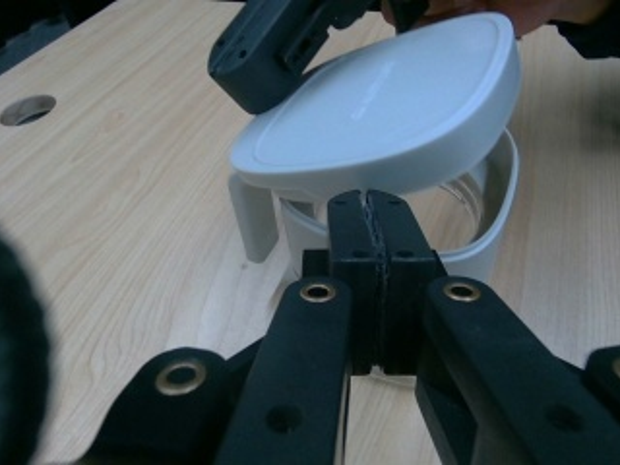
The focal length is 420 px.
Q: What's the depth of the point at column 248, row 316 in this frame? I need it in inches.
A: 9.1 inches
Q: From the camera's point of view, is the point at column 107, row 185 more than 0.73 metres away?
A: no
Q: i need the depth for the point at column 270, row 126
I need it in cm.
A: 14.3 centimetres
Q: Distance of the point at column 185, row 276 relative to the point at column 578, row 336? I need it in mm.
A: 215 millimetres
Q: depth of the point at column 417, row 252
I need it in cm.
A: 8.3 centimetres
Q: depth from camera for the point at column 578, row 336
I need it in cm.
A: 19.9 centimetres
